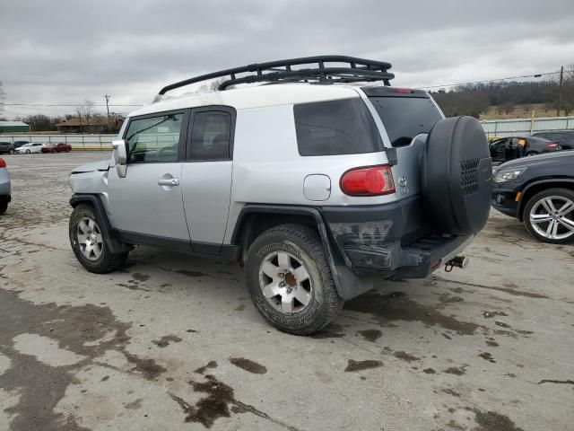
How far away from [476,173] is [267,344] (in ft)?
6.74

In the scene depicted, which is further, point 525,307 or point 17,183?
point 17,183

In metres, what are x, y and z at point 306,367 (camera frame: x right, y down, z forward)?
(0.13, 1.03, 3.05)

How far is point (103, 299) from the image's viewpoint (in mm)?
4398

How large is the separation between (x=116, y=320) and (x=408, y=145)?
9.34ft

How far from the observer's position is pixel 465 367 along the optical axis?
2998 millimetres

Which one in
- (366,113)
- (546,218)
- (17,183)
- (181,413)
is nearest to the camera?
(181,413)

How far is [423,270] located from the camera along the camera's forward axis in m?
3.14

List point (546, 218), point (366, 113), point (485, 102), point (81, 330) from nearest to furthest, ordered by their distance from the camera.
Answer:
point (366, 113), point (81, 330), point (546, 218), point (485, 102)

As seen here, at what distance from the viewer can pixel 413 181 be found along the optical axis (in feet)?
10.8

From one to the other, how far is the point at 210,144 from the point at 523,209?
4.77m

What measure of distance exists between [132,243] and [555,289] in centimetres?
439

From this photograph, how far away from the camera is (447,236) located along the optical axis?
3566 mm

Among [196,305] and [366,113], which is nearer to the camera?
[366,113]

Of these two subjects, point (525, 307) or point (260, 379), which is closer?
point (260, 379)

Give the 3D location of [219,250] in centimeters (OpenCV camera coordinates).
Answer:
(-59, 30, 393)

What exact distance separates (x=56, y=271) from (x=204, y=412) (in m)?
3.61

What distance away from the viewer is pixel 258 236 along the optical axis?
362 centimetres

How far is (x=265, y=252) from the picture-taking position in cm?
351

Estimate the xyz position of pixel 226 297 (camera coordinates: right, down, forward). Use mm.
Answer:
(-593, 804, 4391)

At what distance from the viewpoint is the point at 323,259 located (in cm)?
324

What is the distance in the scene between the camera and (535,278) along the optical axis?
15.6 feet

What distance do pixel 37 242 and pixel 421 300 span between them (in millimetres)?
5722
